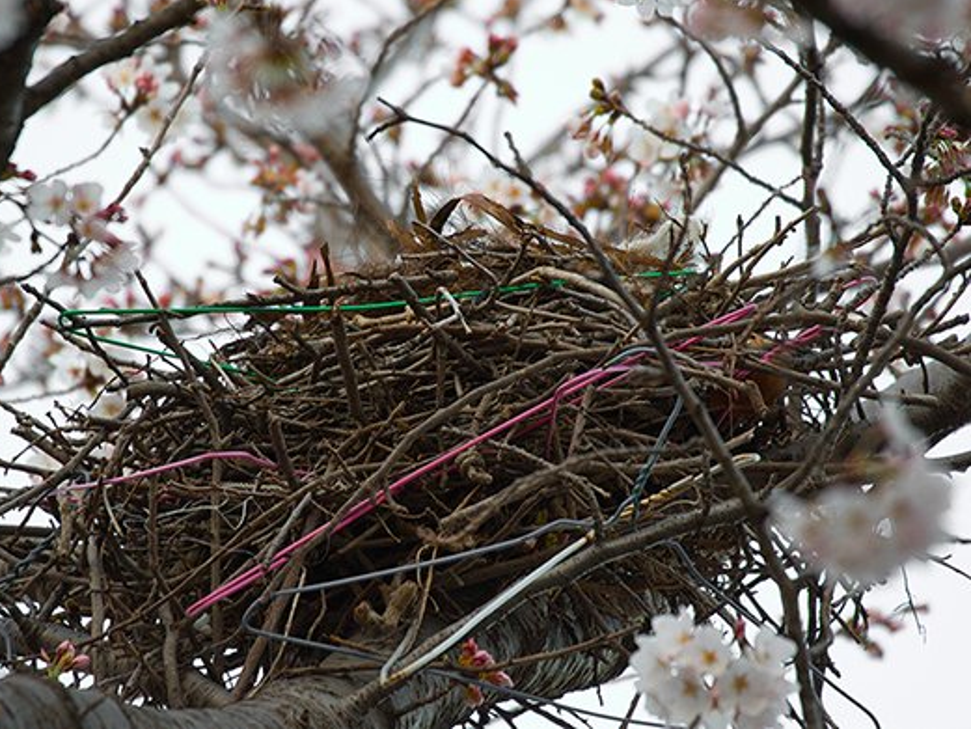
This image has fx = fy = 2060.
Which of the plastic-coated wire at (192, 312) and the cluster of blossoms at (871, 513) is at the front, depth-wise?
the cluster of blossoms
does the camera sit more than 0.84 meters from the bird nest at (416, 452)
yes
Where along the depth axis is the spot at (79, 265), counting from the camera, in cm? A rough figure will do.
150 centimeters
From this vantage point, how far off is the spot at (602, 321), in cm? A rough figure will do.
133 centimeters
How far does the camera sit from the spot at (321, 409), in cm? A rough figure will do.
132 centimeters
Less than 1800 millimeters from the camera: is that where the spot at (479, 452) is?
yes
